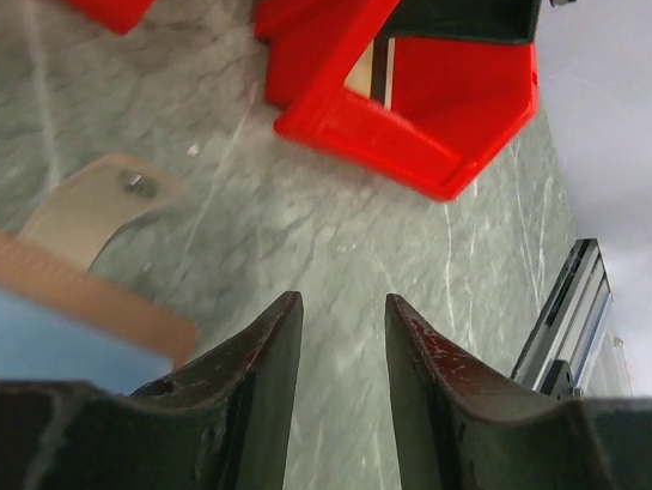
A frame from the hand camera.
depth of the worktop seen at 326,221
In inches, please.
Approx. 9.0 inches
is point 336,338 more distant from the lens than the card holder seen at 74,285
Yes
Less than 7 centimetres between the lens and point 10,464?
Yes
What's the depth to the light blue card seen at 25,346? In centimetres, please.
Approx. 12.8 centimetres
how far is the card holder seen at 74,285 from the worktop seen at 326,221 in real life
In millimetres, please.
Approx. 117 millimetres
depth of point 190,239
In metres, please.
Approx. 0.178 metres
